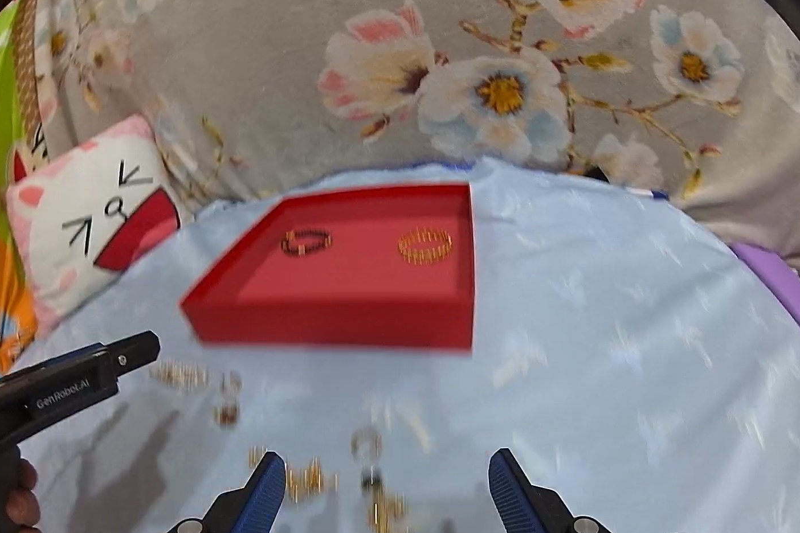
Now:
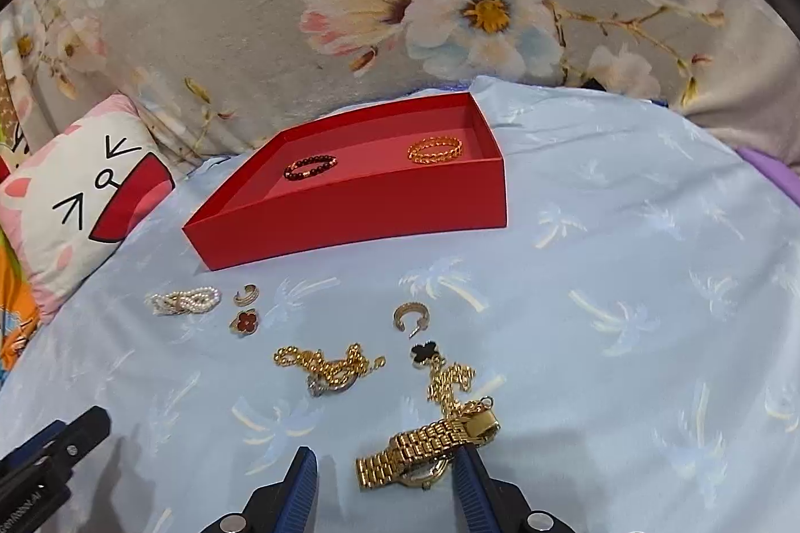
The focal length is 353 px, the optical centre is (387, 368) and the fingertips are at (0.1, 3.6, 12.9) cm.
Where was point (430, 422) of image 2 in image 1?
out of view
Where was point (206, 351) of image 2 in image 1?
[190, 434]
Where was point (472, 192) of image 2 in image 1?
[442, 321]
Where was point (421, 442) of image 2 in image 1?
out of view
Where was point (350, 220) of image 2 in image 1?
[329, 331]
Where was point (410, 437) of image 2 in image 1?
out of view
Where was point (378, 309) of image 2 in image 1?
[341, 427]
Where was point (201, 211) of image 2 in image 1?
[198, 287]
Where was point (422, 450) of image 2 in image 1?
out of view
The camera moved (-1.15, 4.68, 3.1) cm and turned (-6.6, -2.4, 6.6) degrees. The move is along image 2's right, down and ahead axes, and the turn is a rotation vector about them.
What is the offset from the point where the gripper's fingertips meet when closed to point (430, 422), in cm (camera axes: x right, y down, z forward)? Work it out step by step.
Same point in image 1: out of view, so can't triangulate
Estimated depth ~ 13.8 cm
Right of the camera = (x - centre x) * depth / focal length = (430 - 387) * 13.8 / 353 = 1.7 cm
Down from the camera = (y - centre y) * depth / focal length = (422 - 368) * 13.8 / 353 = 2.1 cm
From the fingertips = (right, down, depth) - fingertips = (1.7, 2.1, 13.8) - (0.1, 3.6, 12.9) = (1.6, -1.5, 0.9) cm
Between the fingers? maybe
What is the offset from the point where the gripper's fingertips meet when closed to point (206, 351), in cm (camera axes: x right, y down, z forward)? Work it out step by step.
Same point in image 1: (190, 434)
Lens distortion: too large to triangulate
Estimated depth ~ 20.2 cm
Right of the camera ~ -11.4 cm
Down from the camera ~ -1.1 cm
From the fingertips = (right, down, depth) - fingertips = (-11.4, -1.1, 20.2) - (0.1, 3.6, 12.9) = (-11.5, -4.7, 7.3) cm
Between the fingers? no
